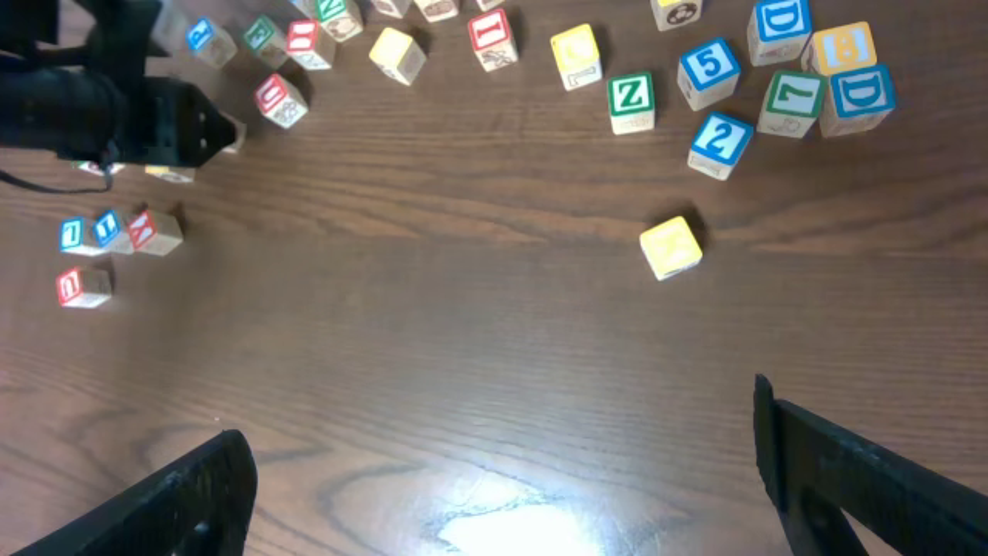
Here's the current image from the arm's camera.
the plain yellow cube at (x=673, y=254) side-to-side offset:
11.8 centimetres right
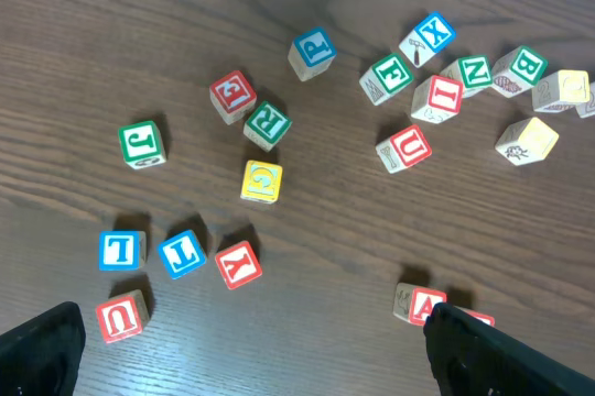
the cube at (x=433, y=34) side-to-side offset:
16.3 centimetres right
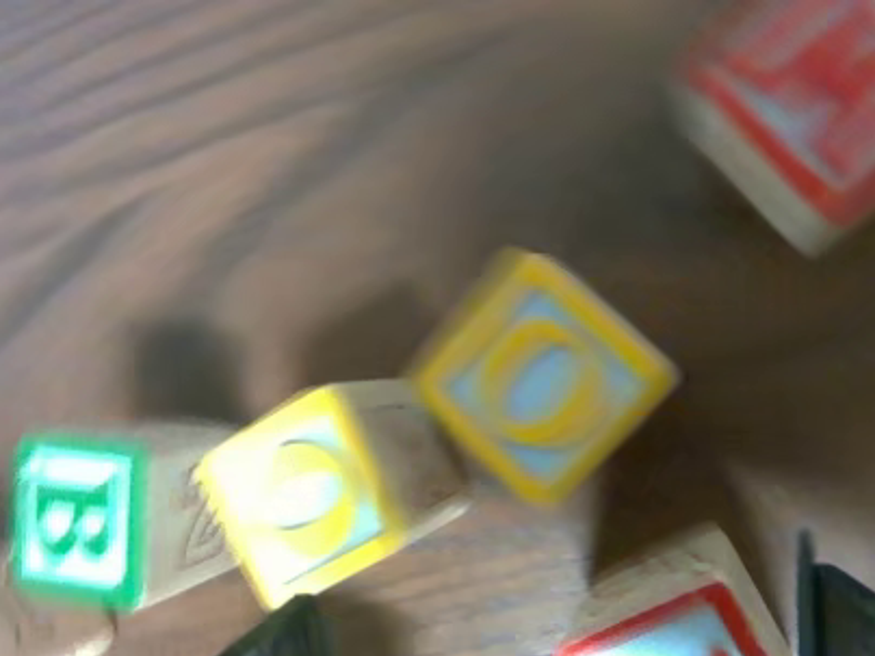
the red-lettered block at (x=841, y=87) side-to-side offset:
4.0 centimetres right
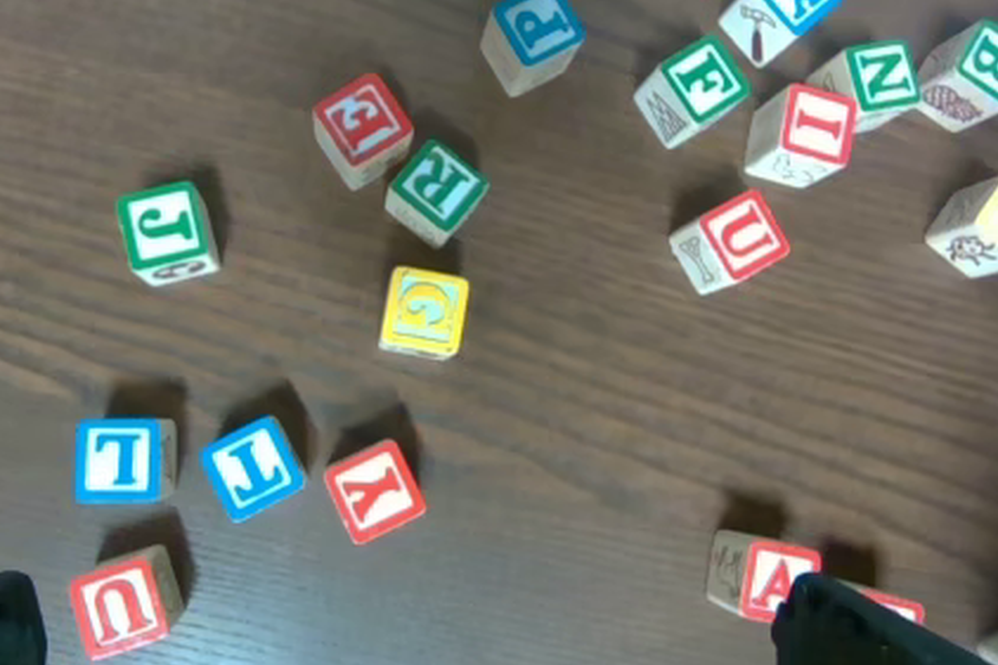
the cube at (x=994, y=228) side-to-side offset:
24.6 centimetres right
